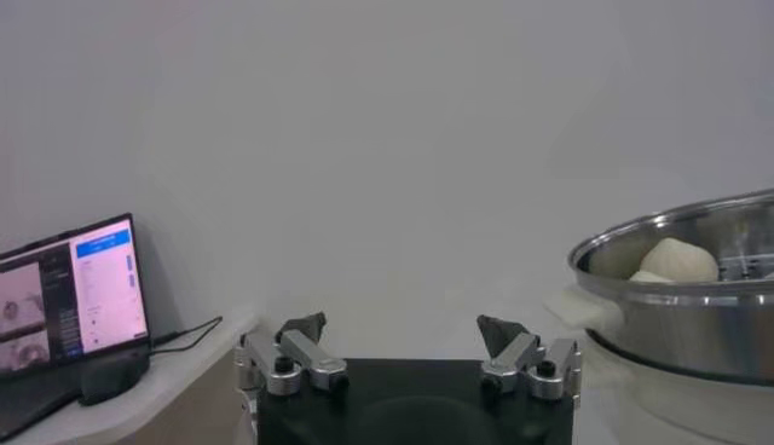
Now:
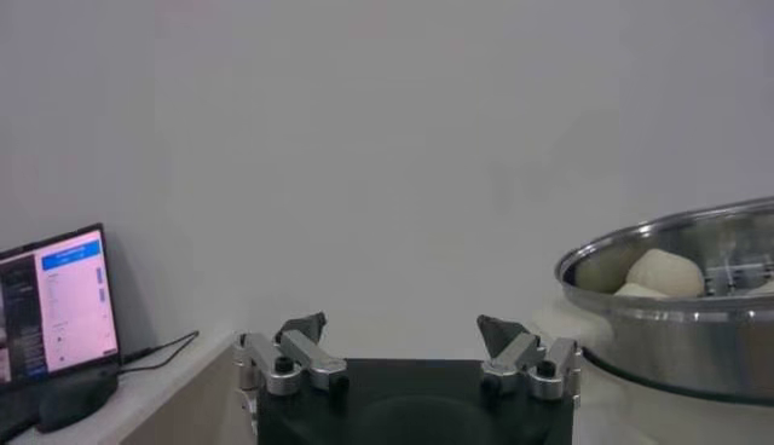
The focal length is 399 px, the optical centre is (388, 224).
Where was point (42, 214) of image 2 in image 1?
[75, 204]
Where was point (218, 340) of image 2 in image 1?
[240, 324]
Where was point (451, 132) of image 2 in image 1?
[467, 123]
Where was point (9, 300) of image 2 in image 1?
[46, 285]
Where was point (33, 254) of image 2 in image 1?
[68, 242]
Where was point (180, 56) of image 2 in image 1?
[203, 51]
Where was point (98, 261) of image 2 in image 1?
[128, 249]
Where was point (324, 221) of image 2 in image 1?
[343, 211]
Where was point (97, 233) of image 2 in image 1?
[126, 223]
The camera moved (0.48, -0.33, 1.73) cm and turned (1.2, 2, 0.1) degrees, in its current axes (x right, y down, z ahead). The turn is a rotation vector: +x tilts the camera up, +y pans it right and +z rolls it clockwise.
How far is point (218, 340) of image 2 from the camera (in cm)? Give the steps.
Same point in image 1: (240, 324)
Lens distortion: small
With the camera's turn undone = (240, 324) rotated by (-1.2, -2, -0.1) degrees = (223, 335)
Parallax in x = 223 - 218 = 5 px, too small to triangulate
Depth: about 67.6 cm
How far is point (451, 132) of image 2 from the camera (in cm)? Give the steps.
Same point in image 1: (467, 123)
Lens distortion: small
With the camera's turn undone = (467, 123) rotated by (-1.2, -2, -0.1) degrees = (452, 132)
Parallax in x = 452 - 451 = 1 px, too small to triangulate
Depth: about 67.8 cm
